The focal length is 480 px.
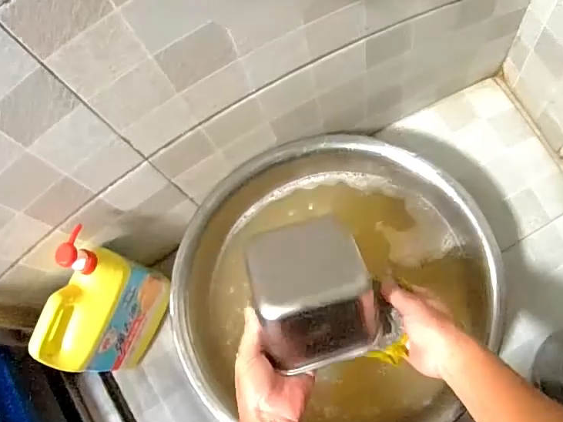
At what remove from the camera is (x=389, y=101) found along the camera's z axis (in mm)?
747

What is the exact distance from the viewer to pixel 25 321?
0.702 metres

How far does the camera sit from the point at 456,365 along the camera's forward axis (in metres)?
0.423

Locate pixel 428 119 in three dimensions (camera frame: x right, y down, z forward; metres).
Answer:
(0.256, -0.172, 0.816)

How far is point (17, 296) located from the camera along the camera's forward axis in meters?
0.634

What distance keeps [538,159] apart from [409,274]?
1.143 ft

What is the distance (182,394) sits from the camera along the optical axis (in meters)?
0.750

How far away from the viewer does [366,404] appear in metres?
0.632

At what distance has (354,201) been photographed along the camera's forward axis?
71.0 centimetres

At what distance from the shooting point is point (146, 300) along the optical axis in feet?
2.311

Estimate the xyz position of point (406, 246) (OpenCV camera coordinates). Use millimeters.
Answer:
(180, 49, 672)

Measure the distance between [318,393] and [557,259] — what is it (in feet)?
1.512

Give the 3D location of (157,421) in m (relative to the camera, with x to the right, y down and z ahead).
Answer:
(-0.226, 0.348, 0.740)

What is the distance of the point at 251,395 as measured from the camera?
465 mm

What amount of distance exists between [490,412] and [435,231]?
33.3 cm
